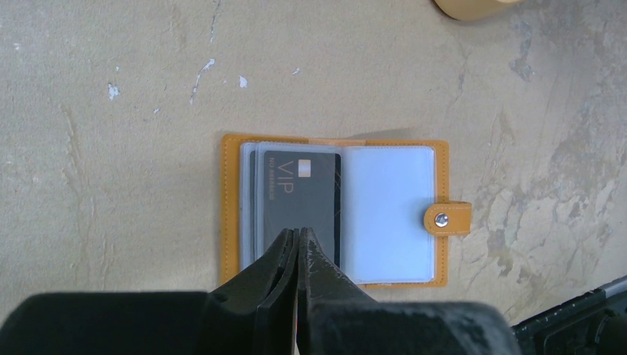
**Question:** What's the depth of the spot at pixel (x=540, y=37) in this frame?
**Answer:** 324 millimeters.

**Question:** Between the spot at pixel (x=473, y=47) and the spot at pixel (x=259, y=199), which is at greater depth?
**Answer:** The spot at pixel (x=473, y=47), by depth.

**Question:** Calculate the distance from the spot at pixel (x=353, y=256) to the spot at pixel (x=84, y=184).
**Answer:** Straight line: 163 millimeters.

**Question:** Measure how far the spot at pixel (x=483, y=178) and the spot at pixel (x=259, y=199) are from each other.
**Answer:** My estimate is 210 millimeters.

